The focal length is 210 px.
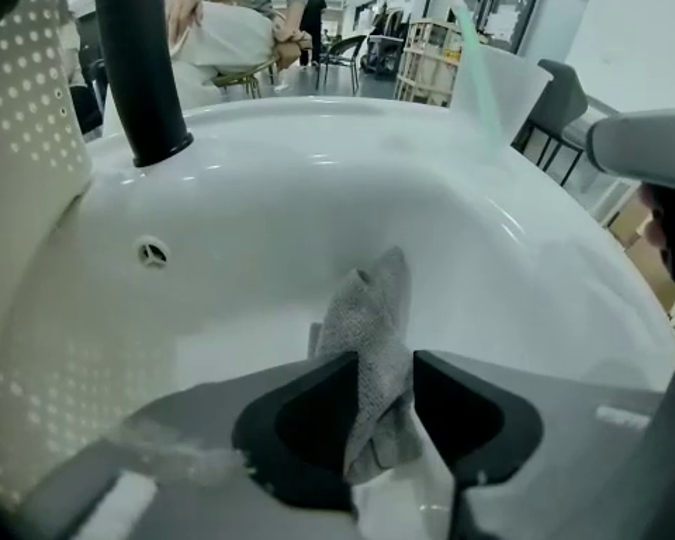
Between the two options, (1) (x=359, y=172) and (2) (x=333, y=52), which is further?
(2) (x=333, y=52)

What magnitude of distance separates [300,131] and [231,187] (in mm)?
63

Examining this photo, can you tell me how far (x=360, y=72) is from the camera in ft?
9.627

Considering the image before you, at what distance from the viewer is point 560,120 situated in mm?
579

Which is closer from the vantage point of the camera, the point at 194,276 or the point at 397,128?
the point at 194,276

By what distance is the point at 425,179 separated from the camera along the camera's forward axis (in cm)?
10.9

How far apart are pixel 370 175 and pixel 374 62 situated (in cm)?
453.7

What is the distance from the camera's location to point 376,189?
0.365 feet

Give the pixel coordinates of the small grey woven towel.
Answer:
(374, 331)

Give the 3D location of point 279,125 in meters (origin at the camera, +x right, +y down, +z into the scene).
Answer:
(-0.046, -0.101, 0.133)

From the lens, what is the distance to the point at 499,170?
11.4cm

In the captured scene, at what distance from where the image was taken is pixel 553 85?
1.677 ft

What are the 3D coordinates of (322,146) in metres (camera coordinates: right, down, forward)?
(-0.012, -0.075, 0.119)

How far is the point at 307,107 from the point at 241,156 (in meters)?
0.078

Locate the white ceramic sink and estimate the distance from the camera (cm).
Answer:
(280,190), 10.8 cm

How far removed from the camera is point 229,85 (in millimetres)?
473

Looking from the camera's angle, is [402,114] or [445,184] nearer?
[445,184]

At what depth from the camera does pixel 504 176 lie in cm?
11.2

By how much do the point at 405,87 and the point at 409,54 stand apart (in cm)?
32.9
